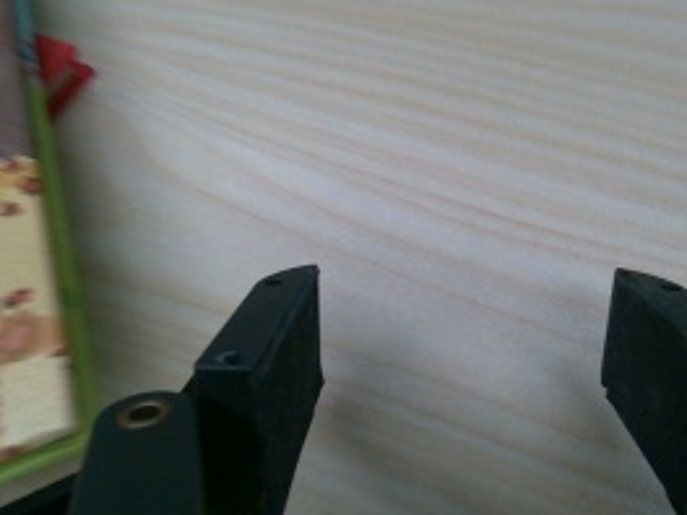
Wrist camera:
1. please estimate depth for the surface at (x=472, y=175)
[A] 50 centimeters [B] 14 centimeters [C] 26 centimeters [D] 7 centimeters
B
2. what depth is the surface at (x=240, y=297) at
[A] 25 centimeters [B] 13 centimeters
B
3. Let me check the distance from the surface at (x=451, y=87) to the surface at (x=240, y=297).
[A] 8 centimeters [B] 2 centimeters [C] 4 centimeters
A
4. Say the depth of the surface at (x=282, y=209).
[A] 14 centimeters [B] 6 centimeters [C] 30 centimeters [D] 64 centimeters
A
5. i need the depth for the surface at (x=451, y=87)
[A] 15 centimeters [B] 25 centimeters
A
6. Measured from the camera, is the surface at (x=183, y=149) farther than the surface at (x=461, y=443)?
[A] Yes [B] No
A
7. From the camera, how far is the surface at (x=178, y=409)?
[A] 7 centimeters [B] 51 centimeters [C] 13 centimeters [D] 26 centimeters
A
